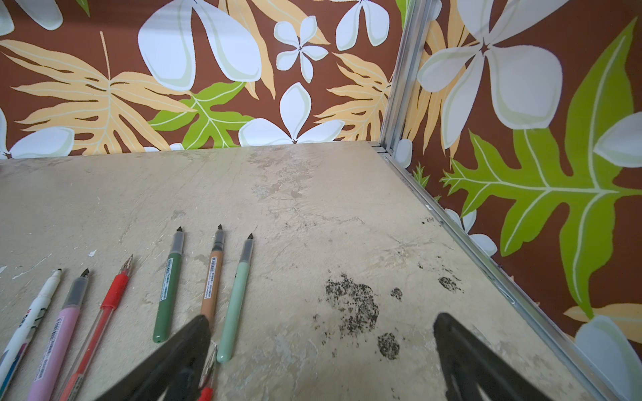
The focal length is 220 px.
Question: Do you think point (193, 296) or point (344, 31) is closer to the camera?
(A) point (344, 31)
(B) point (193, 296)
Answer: (B) point (193, 296)

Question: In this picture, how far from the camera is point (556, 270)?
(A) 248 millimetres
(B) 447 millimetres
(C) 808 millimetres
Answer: (A) 248 millimetres

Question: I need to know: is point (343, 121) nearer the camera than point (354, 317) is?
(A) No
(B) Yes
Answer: (A) No

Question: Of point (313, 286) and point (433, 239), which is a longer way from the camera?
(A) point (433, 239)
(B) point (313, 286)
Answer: (A) point (433, 239)

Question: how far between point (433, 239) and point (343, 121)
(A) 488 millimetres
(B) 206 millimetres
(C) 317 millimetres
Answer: (C) 317 millimetres

